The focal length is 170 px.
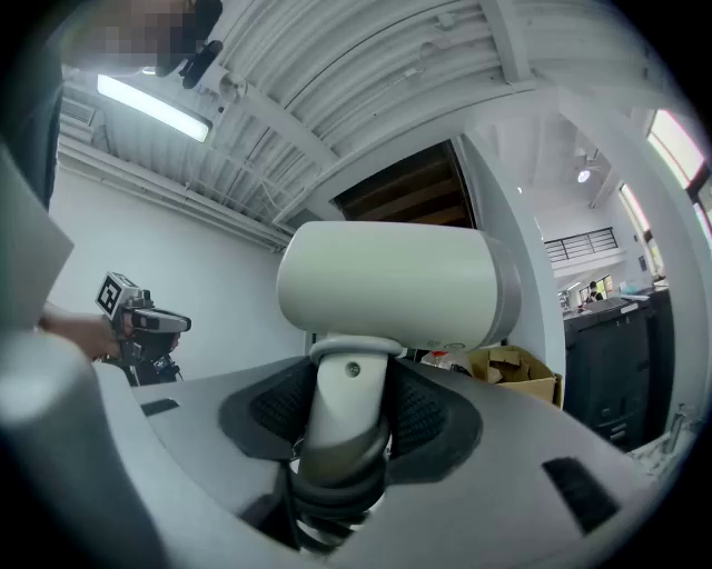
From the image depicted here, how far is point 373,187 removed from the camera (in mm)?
1658

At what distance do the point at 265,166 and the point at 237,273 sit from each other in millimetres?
1462

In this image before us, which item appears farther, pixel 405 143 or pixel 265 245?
pixel 265 245

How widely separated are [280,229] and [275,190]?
59.0 cm

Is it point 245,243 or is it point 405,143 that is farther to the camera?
point 245,243

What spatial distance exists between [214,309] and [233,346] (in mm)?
539

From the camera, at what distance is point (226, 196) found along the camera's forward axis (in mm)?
1740

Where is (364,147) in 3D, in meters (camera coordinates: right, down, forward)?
(0.080, -1.048, 1.136)

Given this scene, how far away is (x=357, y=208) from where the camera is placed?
187.0cm

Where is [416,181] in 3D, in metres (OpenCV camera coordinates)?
(0.610, -0.950, 1.455)

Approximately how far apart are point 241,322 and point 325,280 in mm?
2537

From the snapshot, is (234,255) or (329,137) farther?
(234,255)

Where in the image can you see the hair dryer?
[389, 290]

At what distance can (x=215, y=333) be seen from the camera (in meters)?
1.700

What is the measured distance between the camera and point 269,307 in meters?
2.378

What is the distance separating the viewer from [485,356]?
72.2 centimetres

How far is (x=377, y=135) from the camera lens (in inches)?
43.46

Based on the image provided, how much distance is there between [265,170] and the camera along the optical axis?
153.9 cm
